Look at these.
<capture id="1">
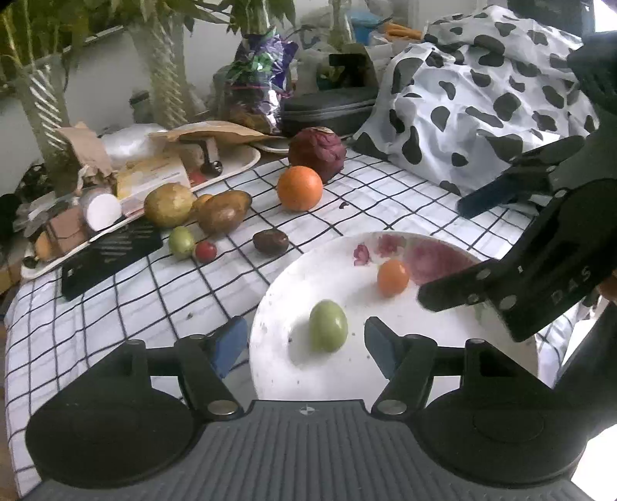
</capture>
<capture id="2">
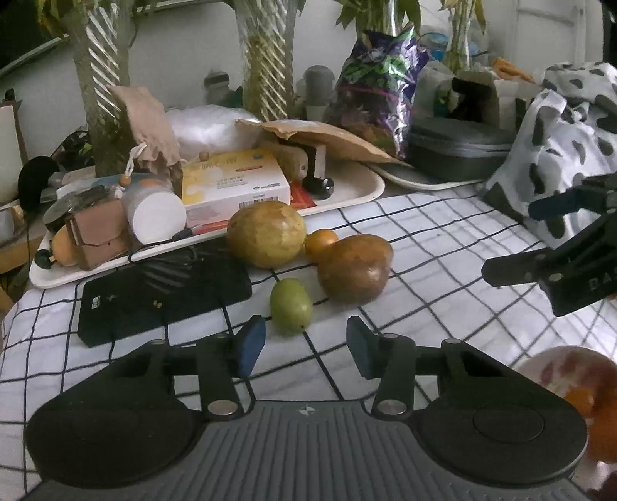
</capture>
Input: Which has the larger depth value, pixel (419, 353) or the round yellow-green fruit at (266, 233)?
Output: The round yellow-green fruit at (266, 233).
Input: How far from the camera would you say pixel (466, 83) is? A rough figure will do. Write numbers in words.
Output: Forty-one centimetres.
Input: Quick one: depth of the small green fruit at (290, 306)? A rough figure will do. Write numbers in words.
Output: Eighteen centimetres.
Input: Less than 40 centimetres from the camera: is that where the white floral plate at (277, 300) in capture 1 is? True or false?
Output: True.
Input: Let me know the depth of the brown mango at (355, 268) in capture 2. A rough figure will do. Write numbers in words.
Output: Nineteen centimetres.
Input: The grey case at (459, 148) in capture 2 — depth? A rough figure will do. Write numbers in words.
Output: Thirty-one centimetres.
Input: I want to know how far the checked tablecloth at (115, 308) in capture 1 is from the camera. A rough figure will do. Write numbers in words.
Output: Twenty-three centimetres.
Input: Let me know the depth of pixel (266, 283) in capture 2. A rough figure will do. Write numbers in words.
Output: Twenty-two centimetres.
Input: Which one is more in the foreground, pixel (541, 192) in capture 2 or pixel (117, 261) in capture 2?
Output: Pixel (117, 261) in capture 2.
